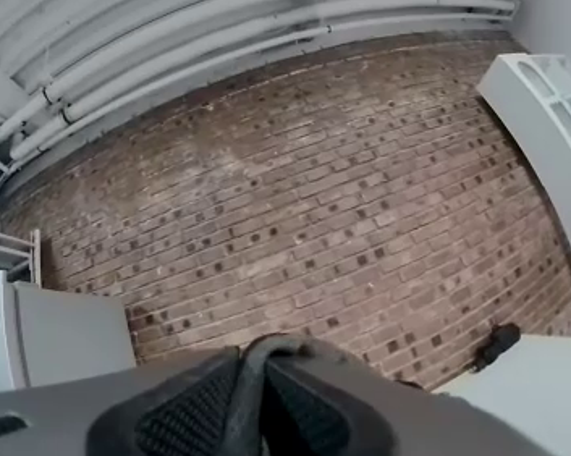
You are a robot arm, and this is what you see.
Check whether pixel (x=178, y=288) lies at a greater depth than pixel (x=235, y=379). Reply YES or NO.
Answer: YES
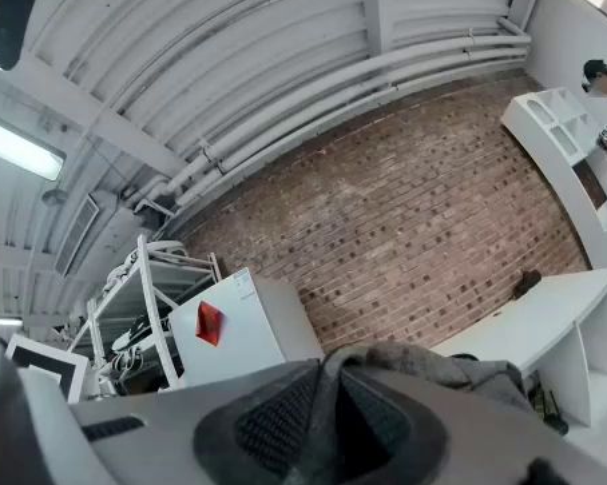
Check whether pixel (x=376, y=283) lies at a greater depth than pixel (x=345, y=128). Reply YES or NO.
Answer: NO
